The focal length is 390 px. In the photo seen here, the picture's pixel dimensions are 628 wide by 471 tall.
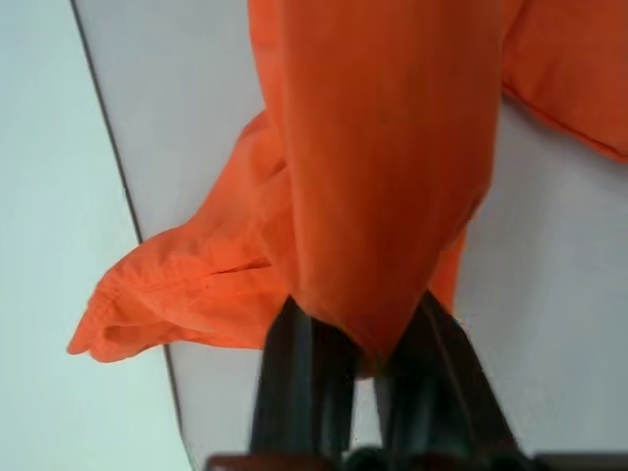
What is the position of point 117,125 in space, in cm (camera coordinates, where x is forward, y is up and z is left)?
(30.6, 8.8, 15.4)

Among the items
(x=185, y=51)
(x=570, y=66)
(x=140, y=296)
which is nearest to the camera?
(x=570, y=66)

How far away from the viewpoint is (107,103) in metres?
0.311

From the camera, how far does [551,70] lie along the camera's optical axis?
5.87 inches

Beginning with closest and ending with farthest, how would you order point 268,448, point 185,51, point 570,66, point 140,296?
point 268,448 → point 570,66 → point 140,296 → point 185,51

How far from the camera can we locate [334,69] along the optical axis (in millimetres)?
80

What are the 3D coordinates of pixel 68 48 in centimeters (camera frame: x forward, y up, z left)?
(33.6, 16.4, 21.3)

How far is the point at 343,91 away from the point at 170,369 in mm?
262

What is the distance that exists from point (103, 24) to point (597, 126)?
34.7 centimetres

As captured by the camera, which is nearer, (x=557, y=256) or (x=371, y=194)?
(x=371, y=194)

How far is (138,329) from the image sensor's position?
0.216 meters

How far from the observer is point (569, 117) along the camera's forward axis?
148 millimetres

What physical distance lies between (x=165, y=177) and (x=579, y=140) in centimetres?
24.7

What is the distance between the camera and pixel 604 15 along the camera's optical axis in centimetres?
13.9

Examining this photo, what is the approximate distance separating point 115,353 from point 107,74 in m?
0.221

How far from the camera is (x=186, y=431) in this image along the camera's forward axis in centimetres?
27.8

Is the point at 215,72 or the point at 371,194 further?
the point at 215,72

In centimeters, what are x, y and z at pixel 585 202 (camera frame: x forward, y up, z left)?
(15.4, 1.3, -11.0)

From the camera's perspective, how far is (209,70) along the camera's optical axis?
0.253 metres

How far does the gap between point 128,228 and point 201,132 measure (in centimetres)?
10.4

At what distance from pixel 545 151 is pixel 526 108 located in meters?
0.020

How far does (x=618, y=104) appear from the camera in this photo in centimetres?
13.8

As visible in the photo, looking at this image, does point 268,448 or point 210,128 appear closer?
point 268,448
